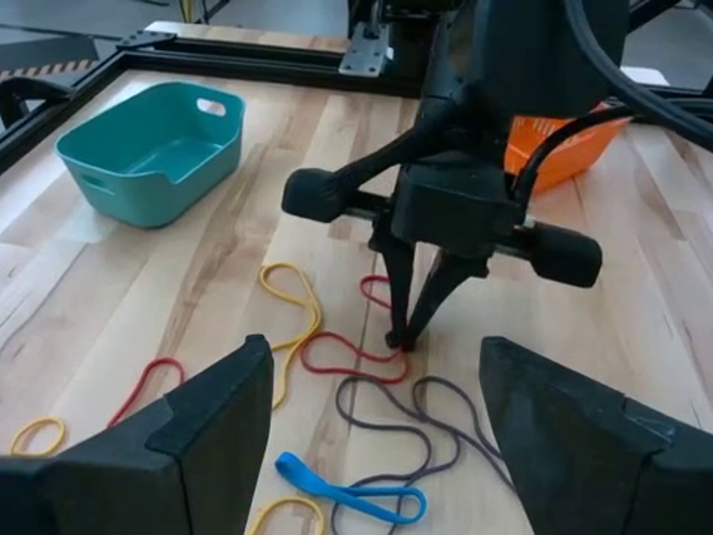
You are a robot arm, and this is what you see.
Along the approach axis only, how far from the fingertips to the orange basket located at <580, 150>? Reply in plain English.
The fingertips would draw level with the orange basket located at <580, 150> after a forward move of 35.6 cm.
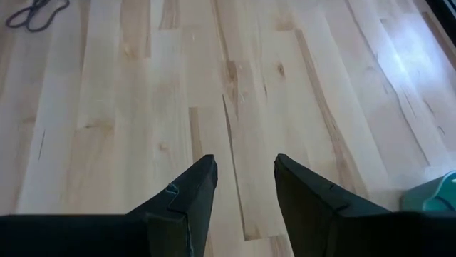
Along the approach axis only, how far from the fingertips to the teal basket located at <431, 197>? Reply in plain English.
The fingertips would draw level with the teal basket located at <431, 197> after a forward move of 7.6 cm.
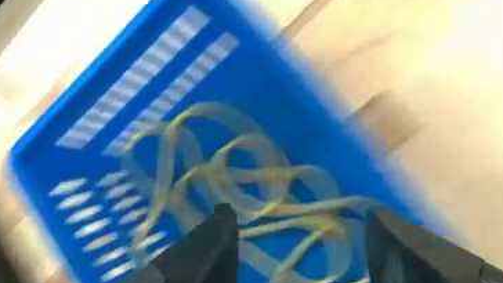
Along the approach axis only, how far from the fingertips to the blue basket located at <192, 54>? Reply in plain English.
The fingertips would draw level with the blue basket located at <192, 54> after a forward move of 8.7 cm.
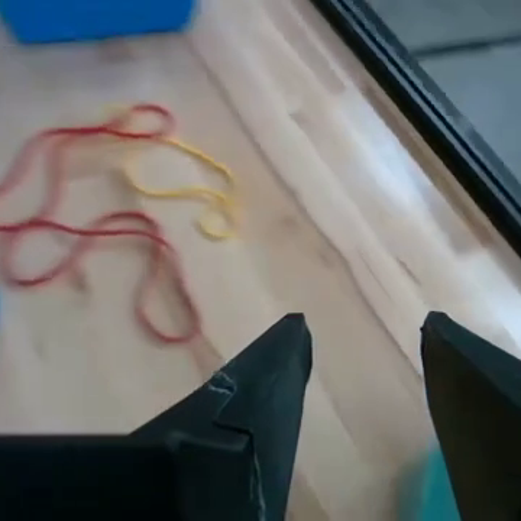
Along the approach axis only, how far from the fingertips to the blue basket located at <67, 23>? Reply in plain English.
The fingertips would draw level with the blue basket located at <67, 23> after a forward move of 27.2 cm.
